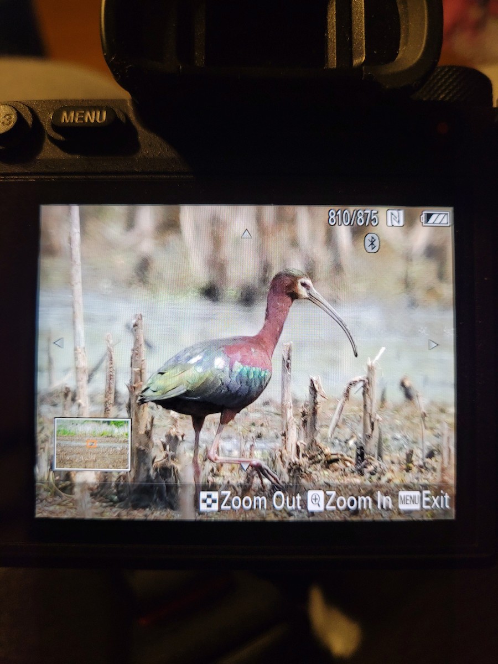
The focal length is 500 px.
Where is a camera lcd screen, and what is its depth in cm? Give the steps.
Location: (248, 364)
Endpoints: (39, 361), (454, 364)
Size in the image = √((454 − 39)² + (364 − 361)²) = 415 px
Actual size ≈ 6.1 cm
Depth = focal length × actual size / size in the image = 500 × 6.1 / 415 = 7.3 cm
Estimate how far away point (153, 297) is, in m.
0.073
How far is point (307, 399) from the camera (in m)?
0.073
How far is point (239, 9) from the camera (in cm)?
6.8
